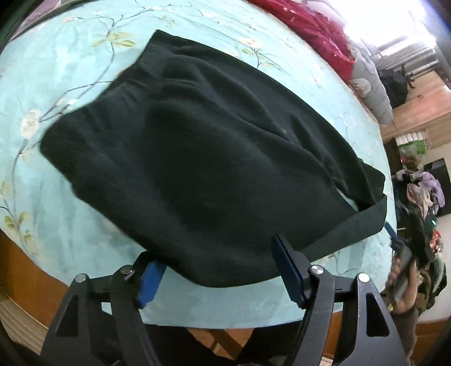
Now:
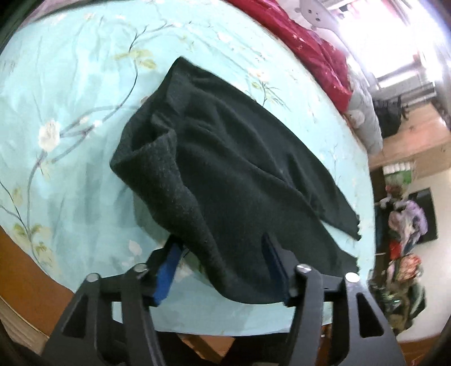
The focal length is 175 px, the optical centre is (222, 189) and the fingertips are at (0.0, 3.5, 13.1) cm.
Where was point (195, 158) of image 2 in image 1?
[177, 112]
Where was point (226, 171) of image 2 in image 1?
[216, 127]
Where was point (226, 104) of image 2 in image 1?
[212, 65]
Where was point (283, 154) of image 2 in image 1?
[285, 114]
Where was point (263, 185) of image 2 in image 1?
[263, 145]
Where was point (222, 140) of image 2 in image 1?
[209, 97]
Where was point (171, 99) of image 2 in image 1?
[146, 65]
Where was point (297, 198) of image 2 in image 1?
[307, 158]
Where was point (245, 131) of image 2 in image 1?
[236, 90]
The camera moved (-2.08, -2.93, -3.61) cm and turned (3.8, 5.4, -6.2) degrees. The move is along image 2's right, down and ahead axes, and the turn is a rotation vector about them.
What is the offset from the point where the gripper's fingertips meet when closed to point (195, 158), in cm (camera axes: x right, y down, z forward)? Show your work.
In image 1: (177, 112)
Lens distortion: too large to triangulate
Depth ~ 18.0 cm
Right of the camera = (x - centre x) * depth / focal length = (195 - 222) * 18.0 / 175 = -2.8 cm
Down from the camera = (y - centre y) * depth / focal length = (158 - 189) * 18.0 / 175 = -3.2 cm
From the fingertips = (right, down, depth) - fingertips = (-2.8, -3.2, 18.0) - (0.0, 3.5, 13.1) = (-2.8, -6.7, 4.9) cm
Between the fingers? no
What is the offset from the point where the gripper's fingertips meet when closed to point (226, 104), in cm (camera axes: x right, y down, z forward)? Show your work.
In image 1: (212, 65)
Lens distortion: too large to triangulate
Depth ~ 24.3 cm
Right of the camera ~ 0.7 cm
Down from the camera ~ -13.0 cm
From the fingertips = (right, down, depth) - fingertips = (0.7, -13.0, 24.3) - (0.0, 3.5, 13.1) = (0.7, -16.5, 11.2) cm
Between the fingers? no
